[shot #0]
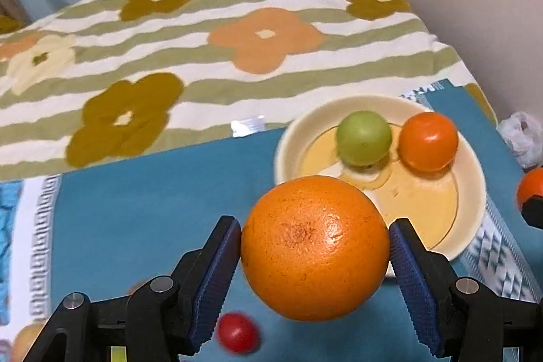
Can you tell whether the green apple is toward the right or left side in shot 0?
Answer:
right
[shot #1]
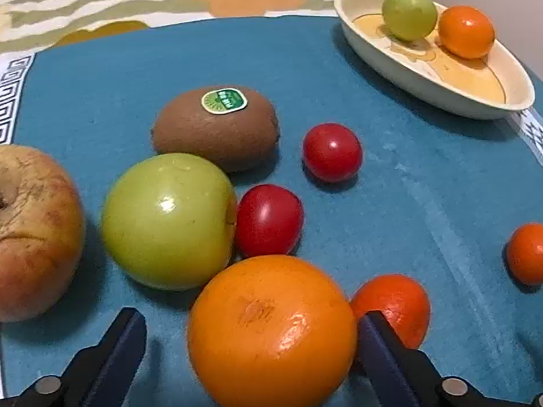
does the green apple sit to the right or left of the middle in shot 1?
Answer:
left
